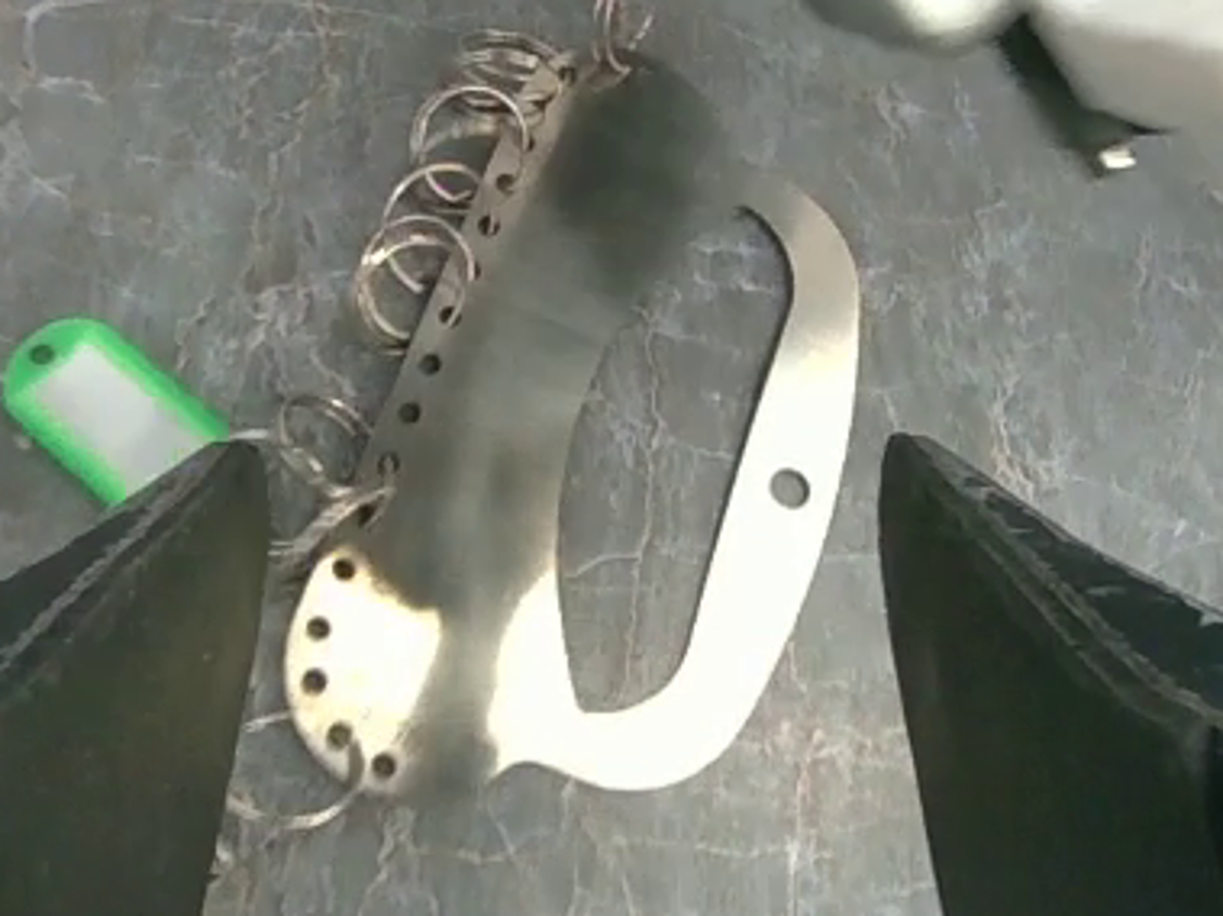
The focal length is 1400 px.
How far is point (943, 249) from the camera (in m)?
0.290
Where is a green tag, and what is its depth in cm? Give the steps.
Pixel: (95, 398)
Edges: (57, 460), (147, 363)
Span in the image = √((147 − 57)² + (460 − 363)²) = 132 px
Real span ≈ 2.1 cm
Distance = focal length × real span / span in the image = 1400 × 2.1 / 132 = 22.3 cm
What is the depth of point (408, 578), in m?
0.237
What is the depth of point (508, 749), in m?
0.230
